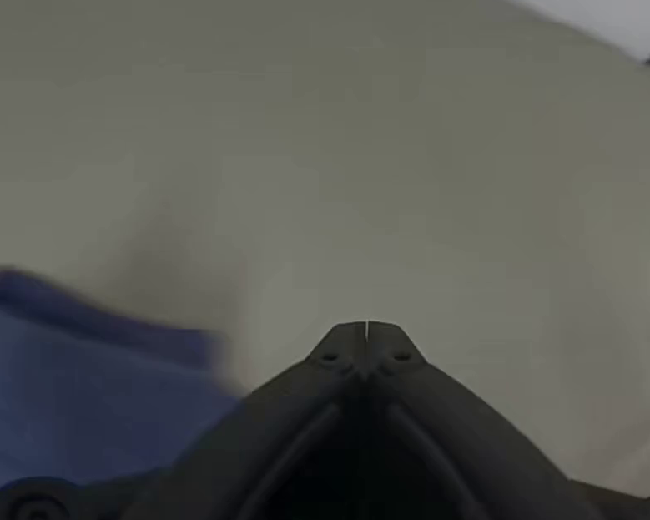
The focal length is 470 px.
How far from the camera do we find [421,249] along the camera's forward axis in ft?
1.35

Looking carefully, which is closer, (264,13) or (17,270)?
(17,270)

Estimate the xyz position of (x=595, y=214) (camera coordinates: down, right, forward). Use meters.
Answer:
(-0.040, 0.327, 0.515)

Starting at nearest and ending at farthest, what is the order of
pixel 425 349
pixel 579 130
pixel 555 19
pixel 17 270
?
pixel 17 270, pixel 425 349, pixel 579 130, pixel 555 19

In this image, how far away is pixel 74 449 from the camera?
0.826 feet

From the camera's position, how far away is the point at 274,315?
1.125ft

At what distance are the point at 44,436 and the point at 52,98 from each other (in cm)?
29.2

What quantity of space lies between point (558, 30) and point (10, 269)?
108.7 centimetres

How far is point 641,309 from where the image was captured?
44.9 cm

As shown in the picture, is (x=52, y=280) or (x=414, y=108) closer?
(x=52, y=280)

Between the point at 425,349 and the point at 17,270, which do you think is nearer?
the point at 17,270

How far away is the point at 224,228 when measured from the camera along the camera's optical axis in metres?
0.37

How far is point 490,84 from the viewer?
62.0cm

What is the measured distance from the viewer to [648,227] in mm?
537

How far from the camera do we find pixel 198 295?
1.091ft

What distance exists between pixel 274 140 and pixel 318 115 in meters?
0.07

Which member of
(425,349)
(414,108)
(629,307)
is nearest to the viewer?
(425,349)

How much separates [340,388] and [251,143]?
0.36 metres

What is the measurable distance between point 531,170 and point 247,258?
0.36m

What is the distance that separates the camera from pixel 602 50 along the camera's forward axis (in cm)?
90.8

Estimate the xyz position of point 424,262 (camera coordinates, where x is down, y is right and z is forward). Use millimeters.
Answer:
(4, 85, 405)

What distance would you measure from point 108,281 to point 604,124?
0.74 m

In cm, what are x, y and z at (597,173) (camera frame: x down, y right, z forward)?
(-10.3, 37.2, 57.0)
